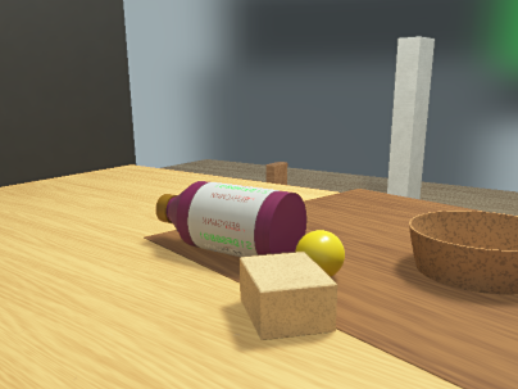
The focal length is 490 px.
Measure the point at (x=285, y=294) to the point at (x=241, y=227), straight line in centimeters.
12 centimetres
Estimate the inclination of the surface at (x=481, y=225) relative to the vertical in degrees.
12°
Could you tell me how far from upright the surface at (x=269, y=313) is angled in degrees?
0°
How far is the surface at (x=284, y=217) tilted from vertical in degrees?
0°
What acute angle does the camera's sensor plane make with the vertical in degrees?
13°
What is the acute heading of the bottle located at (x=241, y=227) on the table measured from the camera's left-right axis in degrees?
33°
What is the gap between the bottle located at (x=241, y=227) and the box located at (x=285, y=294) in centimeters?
4 centimetres
